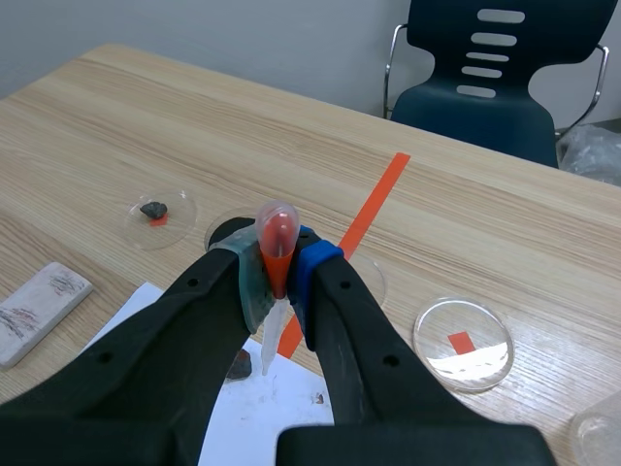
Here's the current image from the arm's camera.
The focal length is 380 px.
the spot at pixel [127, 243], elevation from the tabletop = 0 centimetres
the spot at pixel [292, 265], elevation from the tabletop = 26 centimetres
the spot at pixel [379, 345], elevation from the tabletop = 29 centimetres
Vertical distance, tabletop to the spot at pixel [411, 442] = 31 centimetres
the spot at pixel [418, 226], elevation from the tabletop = 0 centimetres
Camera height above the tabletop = 36 centimetres
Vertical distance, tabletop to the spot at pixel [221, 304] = 27 centimetres
